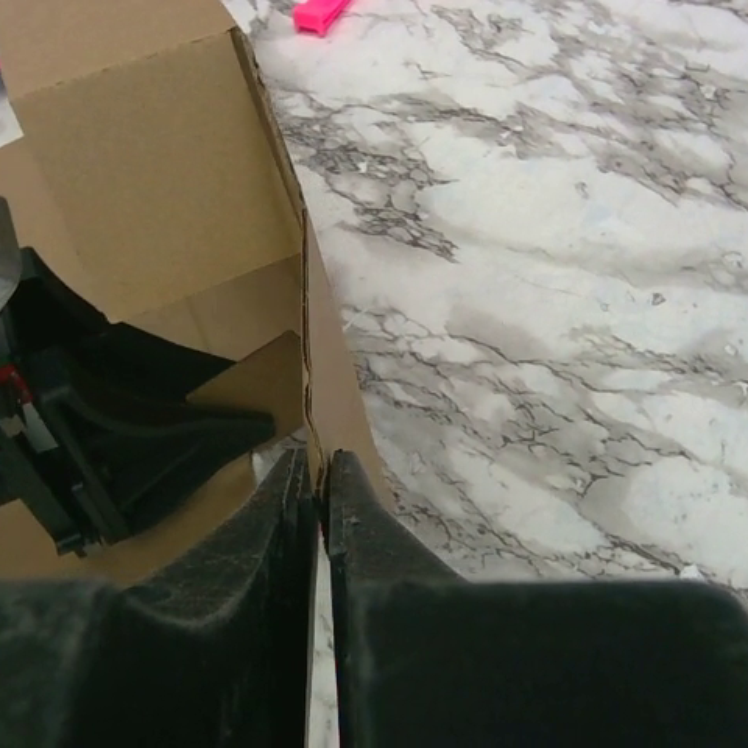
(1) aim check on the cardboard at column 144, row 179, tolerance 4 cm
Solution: no
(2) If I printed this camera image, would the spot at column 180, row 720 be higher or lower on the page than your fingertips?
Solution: lower
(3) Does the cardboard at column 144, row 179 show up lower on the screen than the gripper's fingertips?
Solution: no
